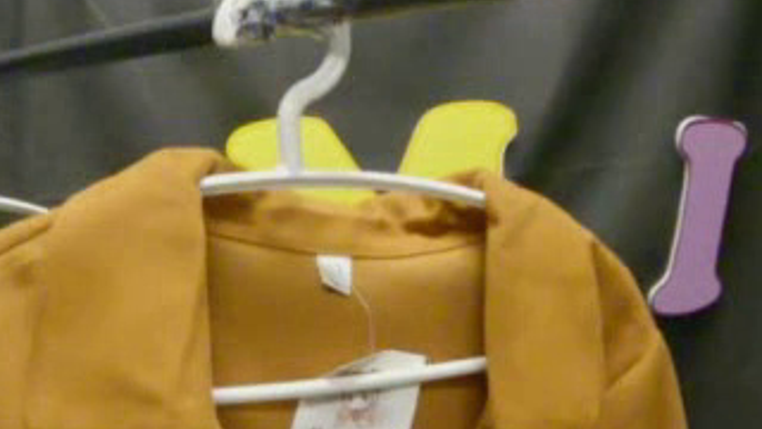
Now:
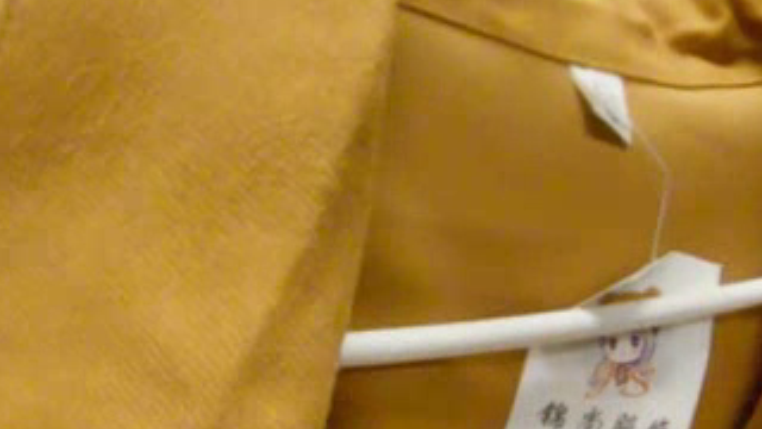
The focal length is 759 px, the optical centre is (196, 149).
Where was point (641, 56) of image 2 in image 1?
[370, 241]
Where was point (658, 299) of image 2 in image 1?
[376, 374]
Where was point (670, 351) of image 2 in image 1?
[388, 403]
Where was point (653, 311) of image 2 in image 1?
[371, 380]
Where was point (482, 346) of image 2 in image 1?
[266, 398]
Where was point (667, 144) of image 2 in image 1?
[376, 292]
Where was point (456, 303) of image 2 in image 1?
[254, 376]
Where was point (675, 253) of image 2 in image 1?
[387, 350]
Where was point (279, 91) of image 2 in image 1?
[145, 290]
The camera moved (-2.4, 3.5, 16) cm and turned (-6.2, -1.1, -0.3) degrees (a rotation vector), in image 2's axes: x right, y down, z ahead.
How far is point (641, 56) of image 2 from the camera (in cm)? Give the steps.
In image 1: (370, 241)
Lens distortion: too large to triangulate
Estimated depth ≈ 15.2 cm
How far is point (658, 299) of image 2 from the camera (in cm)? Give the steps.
In image 1: (376, 374)
Lens distortion: too large to triangulate
Estimated depth ≈ 14.4 cm
